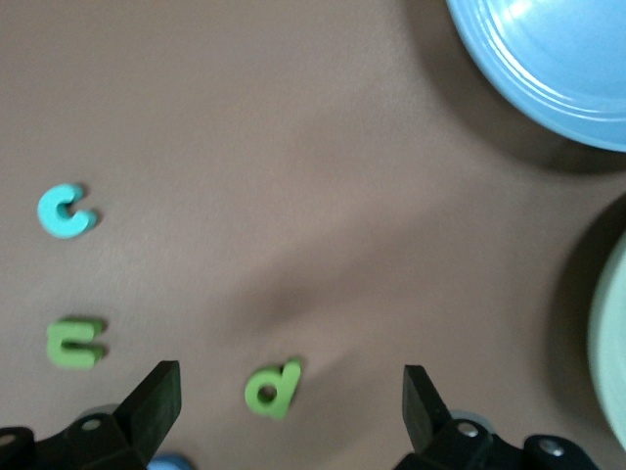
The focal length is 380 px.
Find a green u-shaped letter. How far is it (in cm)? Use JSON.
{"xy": [58, 345], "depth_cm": 19.3}
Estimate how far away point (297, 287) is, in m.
0.199
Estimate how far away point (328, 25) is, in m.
0.184
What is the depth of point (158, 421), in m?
0.130
